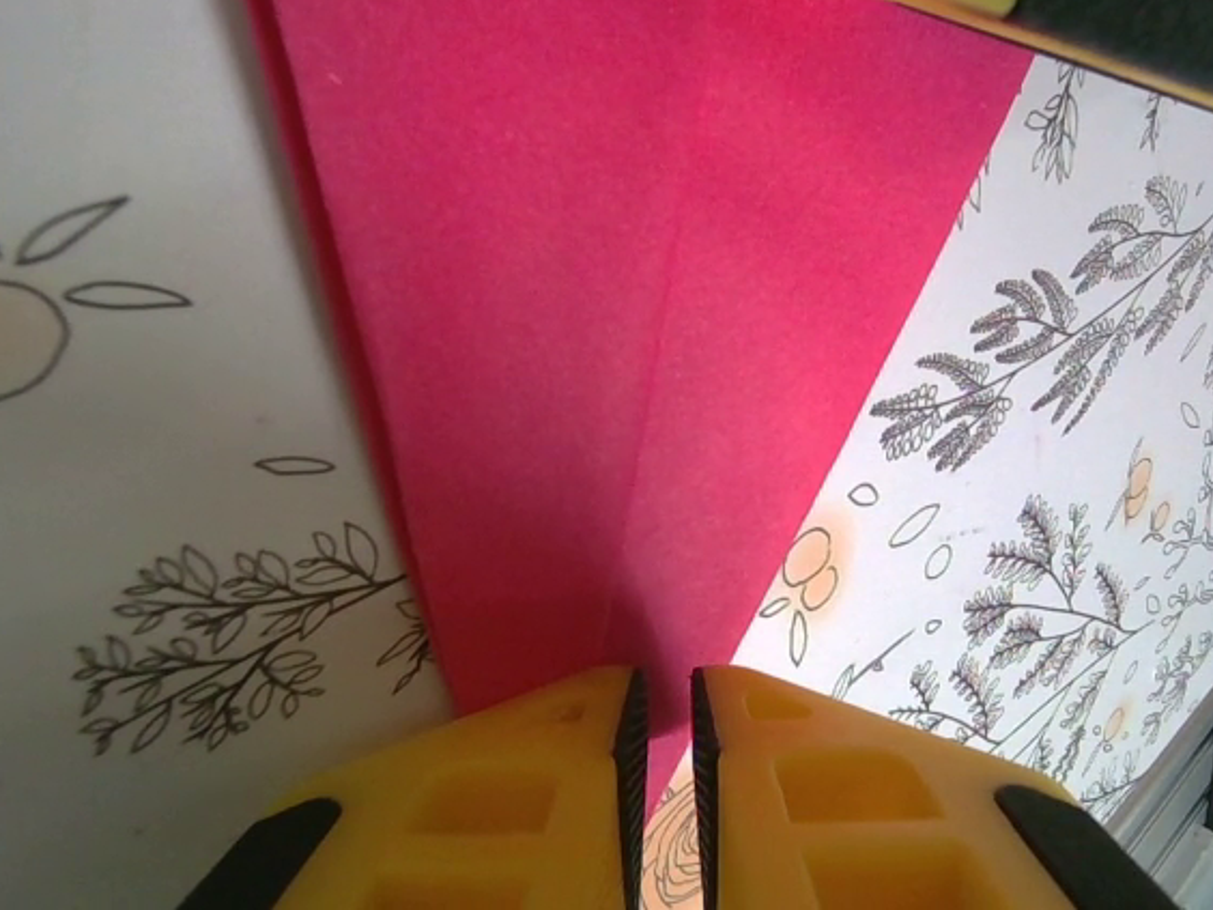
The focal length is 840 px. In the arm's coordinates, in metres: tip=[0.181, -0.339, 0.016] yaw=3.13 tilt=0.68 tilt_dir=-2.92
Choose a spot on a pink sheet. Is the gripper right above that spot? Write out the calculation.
Pink sheet: pixel (646, 173)
Where the gripper would land: (653, 691)
Offset right in the picture ≈ 0.000 m
Offset up in the picture ≈ 0.057 m
Picture right, in the arm's axes = (cos(yaw), sin(yaw)) = (cos(3.13), sin(3.13)) = (-1.000, 0.012)
Picture up, in the arm's axes = (-sin(yaw), cos(yaw)) = (-0.012, -1.000)
Move = offset right * picture right + offset up * picture up = 0.000 * (-1.000, 0.012) + 0.057 * (-0.012, -1.000) = (-0.001, -0.057) m
New position = tip + move = (0.181, -0.339) + (-0.001, -0.057) = (0.180, -0.396) m
Length of the move = sqrt((-0.001)^2 + (-0.057)^2) = 0.057 m
Lined up (within 0.02 m)? 0.057 >= 0.02, so no
